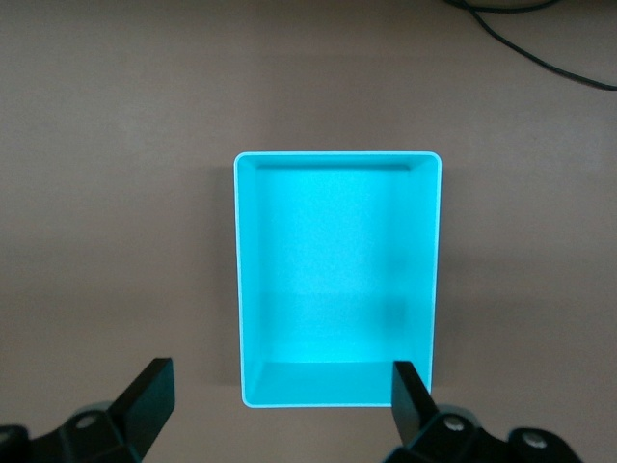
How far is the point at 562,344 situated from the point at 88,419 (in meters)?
0.63

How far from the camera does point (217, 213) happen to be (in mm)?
526

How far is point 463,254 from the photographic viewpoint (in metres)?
0.53

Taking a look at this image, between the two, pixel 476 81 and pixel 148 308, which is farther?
pixel 148 308

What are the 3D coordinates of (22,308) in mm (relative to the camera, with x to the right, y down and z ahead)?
(-426, 111, 546)

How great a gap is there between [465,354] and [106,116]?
0.62 m

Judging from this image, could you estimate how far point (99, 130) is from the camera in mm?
512

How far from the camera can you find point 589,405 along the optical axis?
562 mm

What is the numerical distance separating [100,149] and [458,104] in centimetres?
49.7

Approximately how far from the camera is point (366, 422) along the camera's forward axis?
568 mm

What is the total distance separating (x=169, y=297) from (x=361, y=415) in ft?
1.11

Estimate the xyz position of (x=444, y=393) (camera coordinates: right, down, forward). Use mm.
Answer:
(202, 242, 561)

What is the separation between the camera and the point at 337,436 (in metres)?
0.57

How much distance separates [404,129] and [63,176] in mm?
481

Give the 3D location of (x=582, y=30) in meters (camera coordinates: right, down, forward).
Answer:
(0.361, -0.269, 0.492)

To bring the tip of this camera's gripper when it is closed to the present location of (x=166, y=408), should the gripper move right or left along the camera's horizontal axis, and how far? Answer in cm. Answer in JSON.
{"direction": "left", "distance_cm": 4.5}

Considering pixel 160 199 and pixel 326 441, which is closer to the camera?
pixel 160 199

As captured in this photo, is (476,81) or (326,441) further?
(326,441)

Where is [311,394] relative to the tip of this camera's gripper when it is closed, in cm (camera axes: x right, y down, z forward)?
(1.2, 15.1, 32.1)

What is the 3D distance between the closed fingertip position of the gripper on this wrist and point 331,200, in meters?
0.38

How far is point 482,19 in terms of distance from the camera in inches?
19.34

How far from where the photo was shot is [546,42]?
1.622 ft

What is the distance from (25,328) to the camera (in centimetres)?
55.1

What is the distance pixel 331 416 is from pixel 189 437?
8.77 inches

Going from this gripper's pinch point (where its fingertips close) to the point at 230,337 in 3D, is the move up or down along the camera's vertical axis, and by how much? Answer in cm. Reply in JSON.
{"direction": "down", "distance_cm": 9.4}
